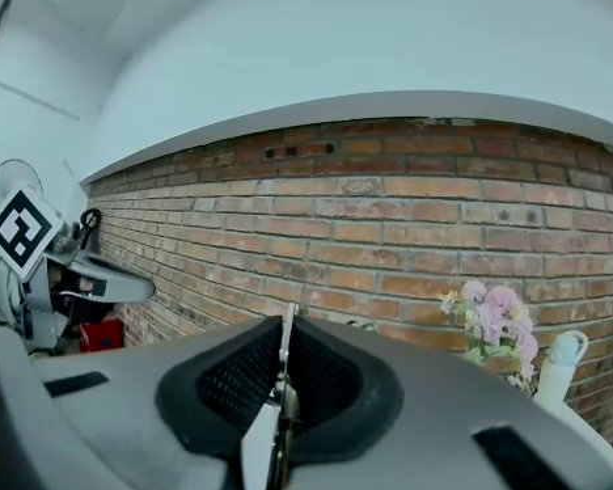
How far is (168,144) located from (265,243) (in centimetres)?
59.0

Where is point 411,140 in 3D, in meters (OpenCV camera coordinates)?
(0.275, -0.255, 0.429)

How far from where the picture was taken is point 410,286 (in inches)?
16.78

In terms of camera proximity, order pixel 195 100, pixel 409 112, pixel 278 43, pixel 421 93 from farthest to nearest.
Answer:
pixel 195 100 → pixel 278 43 → pixel 409 112 → pixel 421 93

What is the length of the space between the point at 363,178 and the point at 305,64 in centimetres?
33.3

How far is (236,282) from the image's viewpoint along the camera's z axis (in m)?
0.582

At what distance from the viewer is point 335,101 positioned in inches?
14.61

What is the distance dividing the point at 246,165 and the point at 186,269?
44.3cm

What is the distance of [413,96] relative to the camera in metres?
0.318

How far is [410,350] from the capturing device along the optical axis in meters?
0.076

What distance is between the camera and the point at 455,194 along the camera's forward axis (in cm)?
39.6

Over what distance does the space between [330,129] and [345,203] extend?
0.229m

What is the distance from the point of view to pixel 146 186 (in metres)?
0.826

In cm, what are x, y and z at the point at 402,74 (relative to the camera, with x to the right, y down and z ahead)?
(21.3, -34.7, 30.2)

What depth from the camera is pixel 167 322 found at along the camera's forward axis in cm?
69.2

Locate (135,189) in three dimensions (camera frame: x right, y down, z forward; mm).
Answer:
(-995, -296, 875)

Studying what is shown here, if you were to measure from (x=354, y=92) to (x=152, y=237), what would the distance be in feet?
3.195

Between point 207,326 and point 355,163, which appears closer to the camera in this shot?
point 355,163

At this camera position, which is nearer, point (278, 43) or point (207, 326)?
point (278, 43)

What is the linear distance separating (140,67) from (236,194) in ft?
5.579

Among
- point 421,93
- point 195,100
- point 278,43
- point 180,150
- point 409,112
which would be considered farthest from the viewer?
point 180,150

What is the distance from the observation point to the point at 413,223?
16.92 inches

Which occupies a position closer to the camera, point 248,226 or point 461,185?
point 461,185
